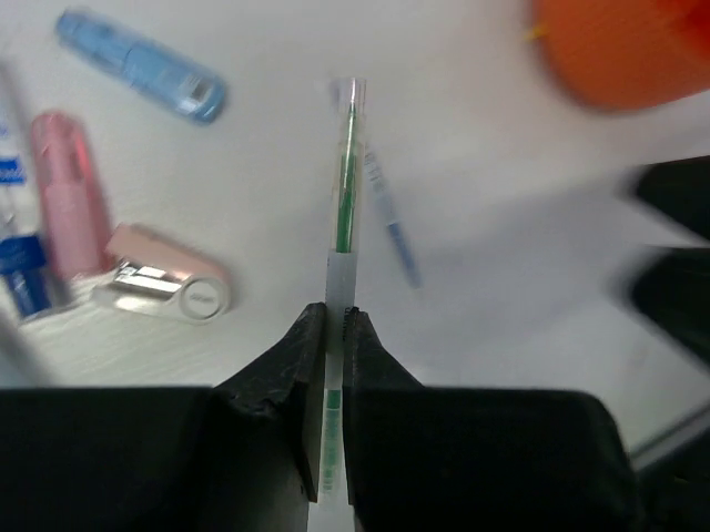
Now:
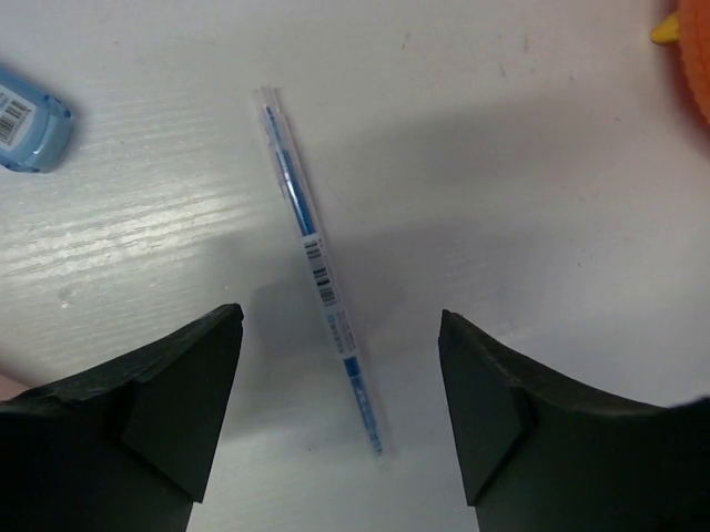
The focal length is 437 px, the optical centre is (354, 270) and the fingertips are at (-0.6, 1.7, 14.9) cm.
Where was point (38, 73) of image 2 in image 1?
[207, 61]
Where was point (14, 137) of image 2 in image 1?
[203, 98]
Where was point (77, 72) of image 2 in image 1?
[226, 62]
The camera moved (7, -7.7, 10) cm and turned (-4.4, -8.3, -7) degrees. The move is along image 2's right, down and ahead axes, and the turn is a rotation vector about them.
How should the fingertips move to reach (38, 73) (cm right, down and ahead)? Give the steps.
Same point in image 1: (207, 61)
Lens distortion: small
With the camera's turn undone = (207, 61) rotated by (4.4, 8.3, 7) degrees = (298, 13)
Parallax in x = 298 - 38 = 260 px
Pixels from centre = 298 - 354 = -56 px
Depth = (focal length * move right - pixels from centre * move ahead) / parallax = (437 * 7 - (-56) * 10) / 260 = (3059 - (-560)) / 260 = 3619 / 260 = 13.9 cm
Right of the camera ~ -10.2 cm
Down from the camera ~ -6.3 cm
Offset = (right, down, depth) - fingertips = (-10.2, -6.3, 13.9) - (-0.6, 1.7, 14.9) = (-9.6, -8.0, -1.0) cm
Would closing now pinch that exact spot? no
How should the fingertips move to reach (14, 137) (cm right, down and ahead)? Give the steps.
Same point in image 1: (203, 98)
Lens distortion: small
With the camera's turn undone = (203, 98) rotated by (4.4, 8.3, 7) degrees = (291, 51)
Parallax in x = 291 - 14 = 277 px
Pixels from centre = 291 - 354 = -63 px
Depth = (focal length * move right - pixels from centre * move ahead) / parallax = (437 * 7 - (-63) * 10) / 277 = (3059 - (-630)) / 277 = 3689 / 277 = 13.3 cm
Right of the camera ~ -10.5 cm
Down from the camera ~ -4.1 cm
Offset = (right, down, depth) - fingertips = (-10.5, -4.1, 13.3) - (-0.6, 1.7, 14.9) = (-9.9, -5.8, -1.6) cm
Would closing now pinch that exact spot? no
